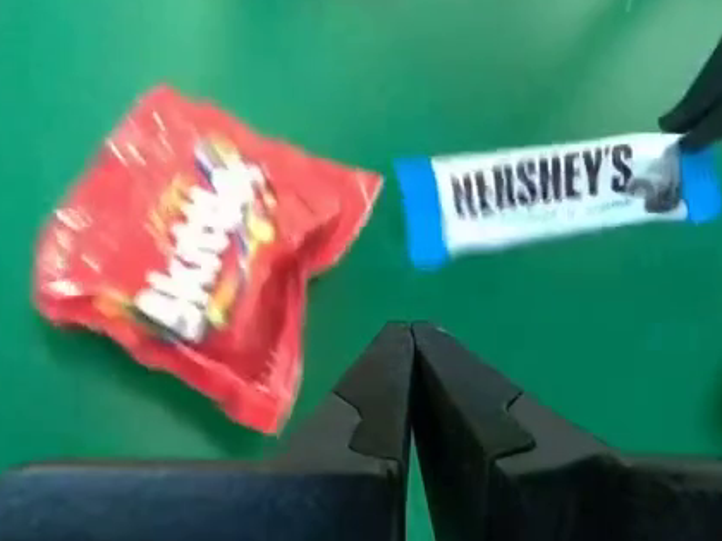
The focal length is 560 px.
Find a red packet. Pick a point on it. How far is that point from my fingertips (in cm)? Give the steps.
Where the fingertips would meet: at (414, 349), depth ~ 11.0 cm
Red packet: at (196, 256), depth ~ 13.7 cm
Forward = object depth - fingertip depth = 13.7 - 11.0 = 2.7 cm
Right of the fingertips ~ -5.1 cm
Down from the fingertips ~ -1.8 cm
Straight-line distance = sqrt(forward**2 + right**2 + down**2) = sqrt(2.7**2 + (-5.1)**2 + (-1.8)**2) = 6.0 cm
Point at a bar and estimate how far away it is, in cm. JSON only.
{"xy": [556, 198], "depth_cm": 15.8}
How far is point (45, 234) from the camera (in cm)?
13.7
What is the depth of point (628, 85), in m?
0.26
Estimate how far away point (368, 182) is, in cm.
17.0
